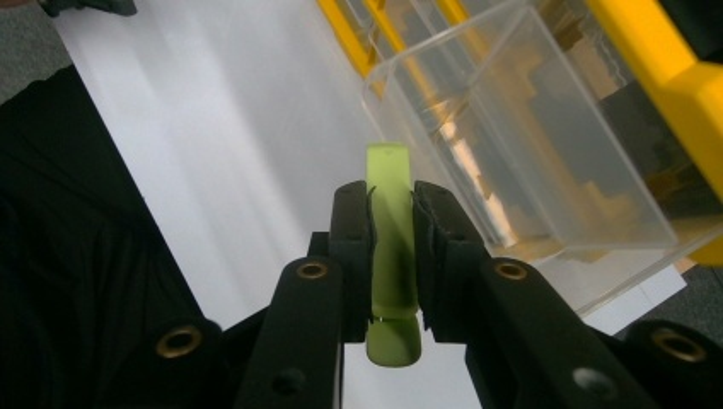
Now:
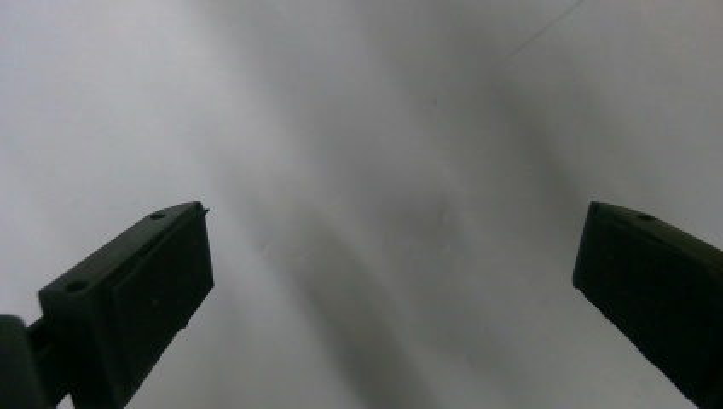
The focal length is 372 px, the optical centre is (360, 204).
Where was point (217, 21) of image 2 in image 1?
[271, 176]
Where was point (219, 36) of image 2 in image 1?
[271, 180]
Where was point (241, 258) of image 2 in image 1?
[266, 251]
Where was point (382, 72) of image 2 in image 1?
[320, 198]
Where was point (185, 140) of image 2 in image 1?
[254, 211]
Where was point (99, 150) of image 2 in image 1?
[225, 210]
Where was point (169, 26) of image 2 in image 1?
[256, 175]
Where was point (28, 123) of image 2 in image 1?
[203, 199]
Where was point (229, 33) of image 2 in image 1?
[274, 180]
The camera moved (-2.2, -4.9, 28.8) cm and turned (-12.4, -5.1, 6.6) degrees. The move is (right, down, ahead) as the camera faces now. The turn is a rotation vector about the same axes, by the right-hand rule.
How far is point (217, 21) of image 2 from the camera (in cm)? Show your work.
Same point in image 1: (271, 176)
Lens distortion: small
Without the rotation = (271, 176) rotated by (12.4, 5.1, -6.6) degrees = (295, 103)
Disparity in y = 103 - 21 = 82 px
Pixels from centre = 103 - 204 = -101 px
Depth = (focal length * move down - pixels from centre * move ahead) / disparity = (372 * (-4.9) - (-101) * 28.8) / 82 = (-1822.8 - (-2908.8)) / 82 = 1086 / 82 = 13.2 cm
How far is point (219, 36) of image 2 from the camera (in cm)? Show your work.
Same point in image 1: (271, 180)
Lens distortion: small
Without the rotation = (271, 180) rotated by (12.4, 5.1, -6.6) degrees = (296, 107)
Disparity in x = 296 - 219 = 77 px
Pixels from centre = 296 - 360 = -64 px
Depth = (focal length * move right - pixels from centre * move ahead) / disparity = (372 * (-2.2) - (-64) * 28.8) / 77 = (-818.4 - (-1843.2)) / 77 = 1024.8 / 77 = 13.3 cm
